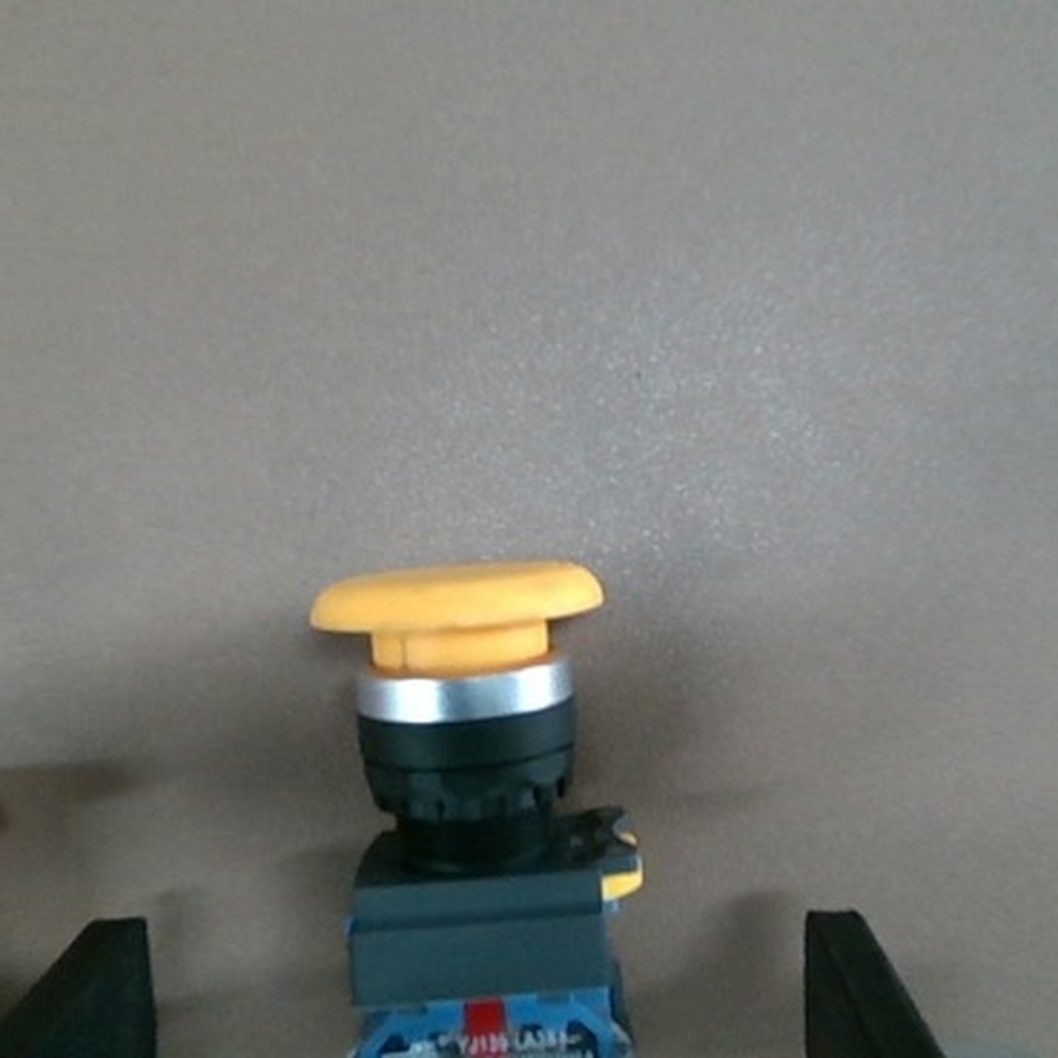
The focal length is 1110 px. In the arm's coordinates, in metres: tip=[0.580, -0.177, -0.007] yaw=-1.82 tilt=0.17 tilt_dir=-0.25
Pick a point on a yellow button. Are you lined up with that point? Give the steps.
Yellow button: at (468, 787)
Spot straight below the gripper: (478, 935)
Error right in the image ≈ 0.000 m
Error up in the image ≈ 0.025 m
Image right, in the arm's axes = (cos(yaw), sin(yaw)) = (cos(-1.82), sin(-1.82)) = (-0.247, -0.969)
Image up, in the arm's axes = (-sin(yaw), cos(yaw)) = (0.969, -0.247)
Move = error right × image right + error up × image up = 0.000 × (-0.247, -0.969) + 0.025 × (0.969, -0.247) = (0.024, -0.006) m
Target = tip + move = (0.580, -0.177) + (0.024, -0.006) = (0.604, -0.183) m
Distance to move = √(0.024² + (-0.006)²) = 0.025 m
Lined up (within 0.02 m)? 0.025 ≥ 0.02, so no
